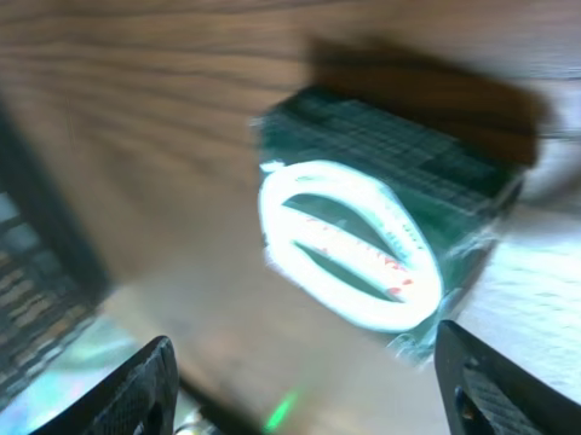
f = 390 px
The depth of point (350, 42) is 98 millimeters.
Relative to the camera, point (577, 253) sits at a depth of 91 millimeters.
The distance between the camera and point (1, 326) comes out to 388 millimeters.
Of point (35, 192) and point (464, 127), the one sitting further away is point (35, 192).
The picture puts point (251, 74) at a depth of 126 millimeters.
